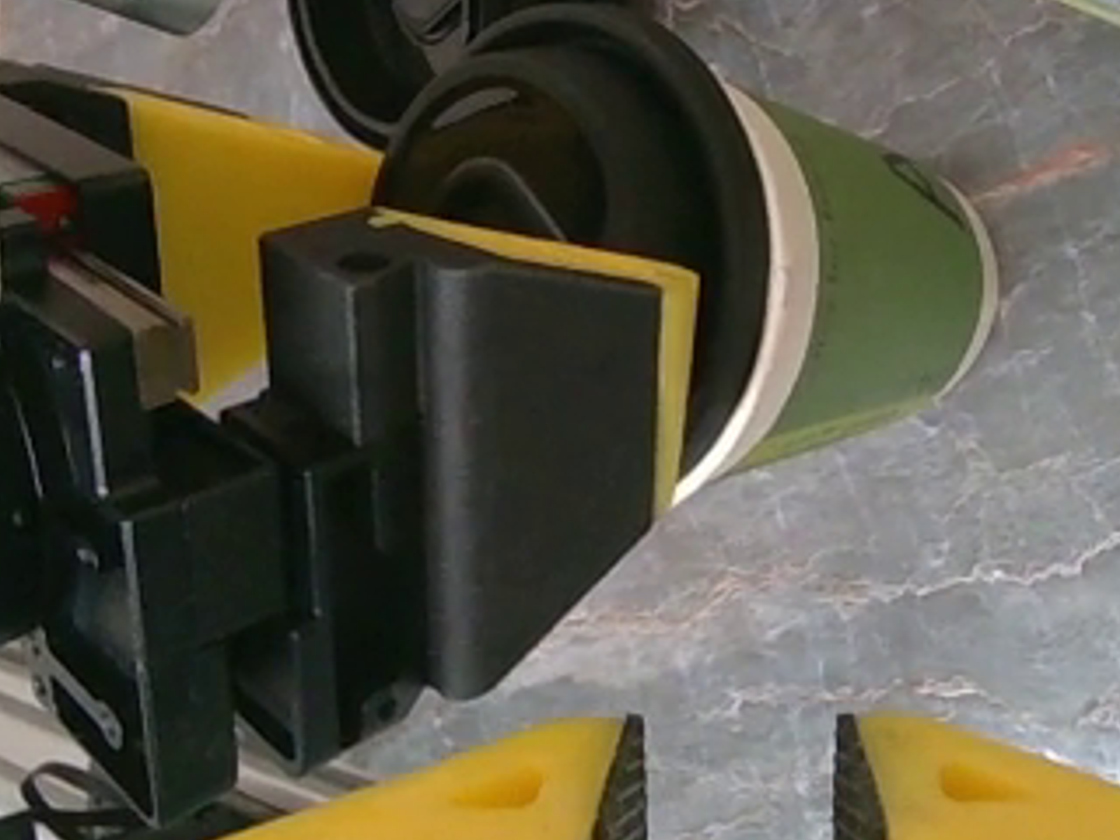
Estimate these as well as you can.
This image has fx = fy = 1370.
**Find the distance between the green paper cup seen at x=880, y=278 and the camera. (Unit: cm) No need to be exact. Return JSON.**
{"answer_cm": 26}

